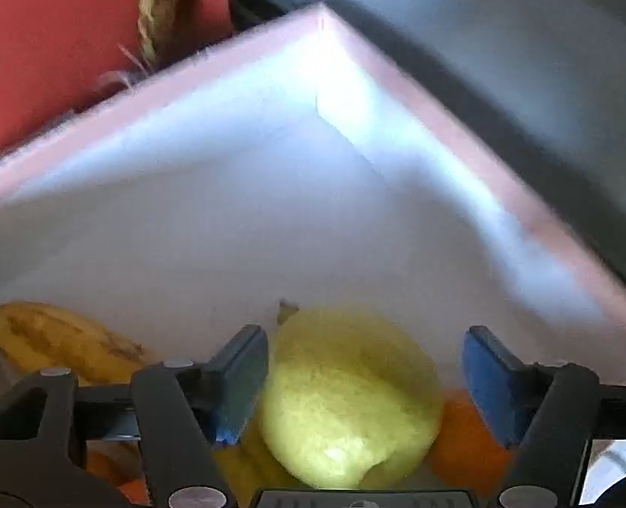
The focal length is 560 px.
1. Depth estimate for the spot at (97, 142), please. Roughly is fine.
Approximately 184 millimetres
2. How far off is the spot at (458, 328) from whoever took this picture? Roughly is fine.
Approximately 213 millimetres
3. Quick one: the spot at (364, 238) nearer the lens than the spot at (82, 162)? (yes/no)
No
